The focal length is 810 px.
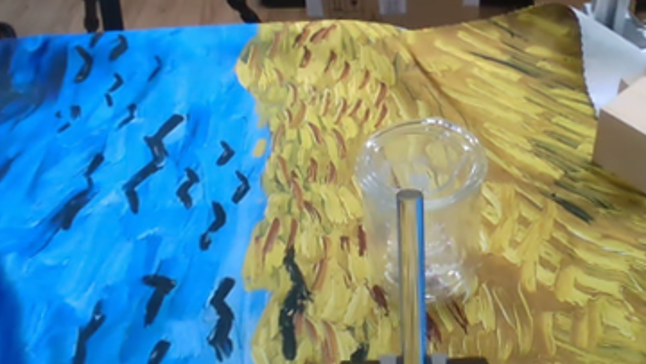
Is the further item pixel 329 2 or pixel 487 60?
pixel 329 2

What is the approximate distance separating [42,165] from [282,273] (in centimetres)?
24.0

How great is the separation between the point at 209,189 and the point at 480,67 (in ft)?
0.89

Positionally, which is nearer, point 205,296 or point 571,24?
point 205,296

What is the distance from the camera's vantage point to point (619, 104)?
0.60 m

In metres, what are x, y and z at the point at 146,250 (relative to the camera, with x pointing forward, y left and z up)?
(0.629, 0.130, -0.050)

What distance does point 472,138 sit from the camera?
514mm

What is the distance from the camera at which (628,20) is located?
0.73 metres

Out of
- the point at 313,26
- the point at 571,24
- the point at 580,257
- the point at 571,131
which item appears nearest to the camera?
the point at 580,257

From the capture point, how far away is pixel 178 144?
2.323 ft

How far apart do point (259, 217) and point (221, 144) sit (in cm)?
9.5

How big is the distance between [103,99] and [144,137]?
70 millimetres

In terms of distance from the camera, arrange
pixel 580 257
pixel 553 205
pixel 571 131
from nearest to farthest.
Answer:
pixel 580 257, pixel 553 205, pixel 571 131

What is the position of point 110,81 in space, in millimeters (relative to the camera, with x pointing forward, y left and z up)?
(777, 194, 93)

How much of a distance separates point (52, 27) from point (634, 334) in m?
2.12

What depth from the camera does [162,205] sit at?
2.161 ft

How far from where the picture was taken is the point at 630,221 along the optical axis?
595 mm

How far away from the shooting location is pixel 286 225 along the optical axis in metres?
0.63

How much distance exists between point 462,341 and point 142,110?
36.5 cm

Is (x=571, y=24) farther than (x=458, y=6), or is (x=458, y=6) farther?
(x=458, y=6)

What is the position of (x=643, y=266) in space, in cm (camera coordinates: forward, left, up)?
(56.4, -23.0, -6.1)

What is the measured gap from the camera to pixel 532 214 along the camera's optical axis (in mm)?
612

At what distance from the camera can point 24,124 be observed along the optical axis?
29.30 inches
